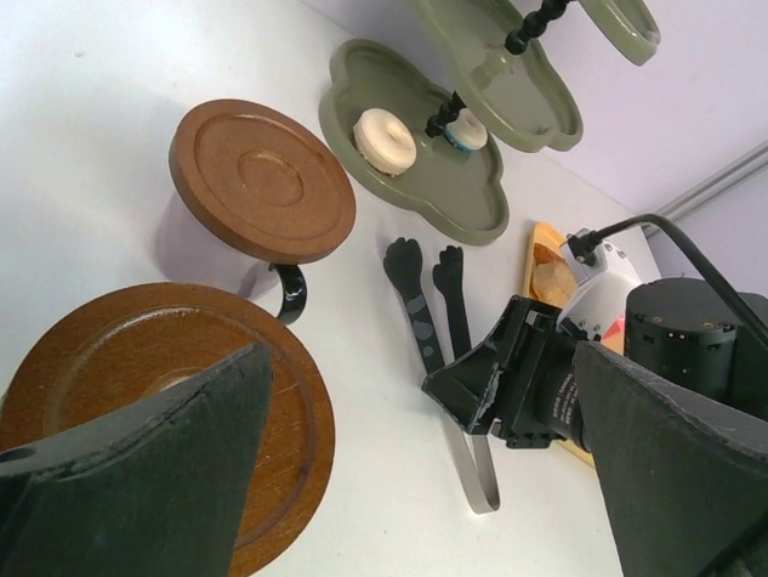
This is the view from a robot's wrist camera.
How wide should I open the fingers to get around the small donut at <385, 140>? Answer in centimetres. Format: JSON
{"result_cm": 6.6}

